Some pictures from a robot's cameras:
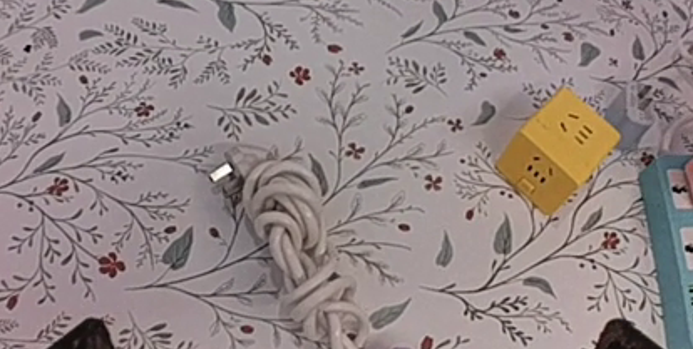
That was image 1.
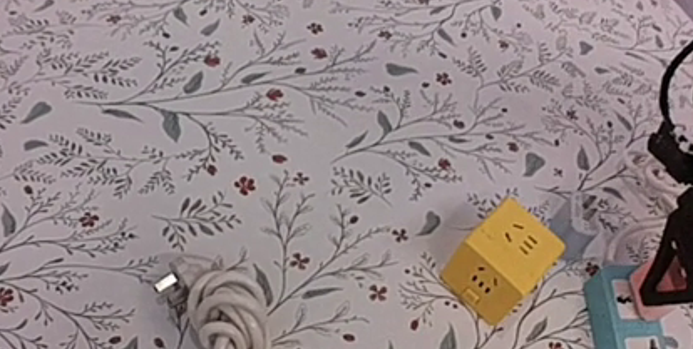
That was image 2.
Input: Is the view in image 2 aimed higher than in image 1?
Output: Yes.
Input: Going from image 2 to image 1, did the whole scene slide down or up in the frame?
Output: Up.
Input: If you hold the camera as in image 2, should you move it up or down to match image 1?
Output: Down.
